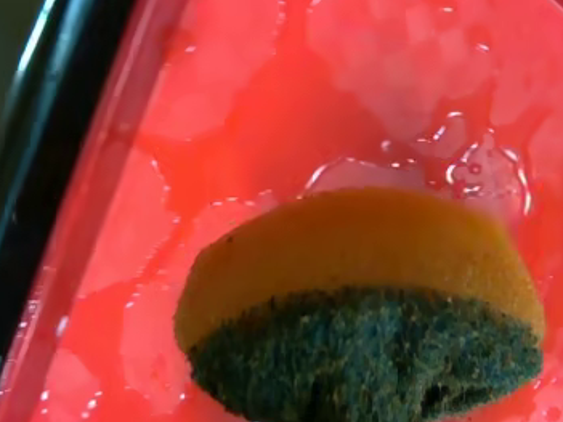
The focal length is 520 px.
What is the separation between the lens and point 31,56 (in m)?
0.15

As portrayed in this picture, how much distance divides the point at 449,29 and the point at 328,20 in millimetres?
50

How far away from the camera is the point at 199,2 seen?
0.533 feet

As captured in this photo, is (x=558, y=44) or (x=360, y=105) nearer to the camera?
(x=360, y=105)

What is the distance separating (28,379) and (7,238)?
0.148ft

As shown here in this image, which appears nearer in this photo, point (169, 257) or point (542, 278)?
point (169, 257)

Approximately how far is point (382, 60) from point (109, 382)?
14.8cm

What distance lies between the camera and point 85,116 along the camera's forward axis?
0.524 feet

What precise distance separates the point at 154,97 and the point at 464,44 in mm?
115

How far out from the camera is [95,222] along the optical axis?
0.552ft

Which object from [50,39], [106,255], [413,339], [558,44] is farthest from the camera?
[558,44]

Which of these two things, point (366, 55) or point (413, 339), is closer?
point (413, 339)

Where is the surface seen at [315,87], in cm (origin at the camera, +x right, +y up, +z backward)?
(1.2, 4.2, -18.1)

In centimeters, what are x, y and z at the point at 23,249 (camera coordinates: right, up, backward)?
(-7.4, -1.1, -16.5)

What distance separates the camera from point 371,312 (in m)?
0.06

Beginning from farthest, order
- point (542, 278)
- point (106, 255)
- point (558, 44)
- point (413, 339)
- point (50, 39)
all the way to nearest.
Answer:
1. point (542, 278)
2. point (558, 44)
3. point (106, 255)
4. point (50, 39)
5. point (413, 339)

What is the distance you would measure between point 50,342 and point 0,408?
0.02 metres

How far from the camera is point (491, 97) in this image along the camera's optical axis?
0.672 feet

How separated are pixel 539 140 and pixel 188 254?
6.22 inches

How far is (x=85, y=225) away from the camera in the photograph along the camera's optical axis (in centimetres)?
16.5

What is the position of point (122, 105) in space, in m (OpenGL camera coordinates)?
(-0.043, 0.029, -0.156)

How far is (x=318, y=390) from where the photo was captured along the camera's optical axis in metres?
0.06

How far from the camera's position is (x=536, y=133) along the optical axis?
0.22 m
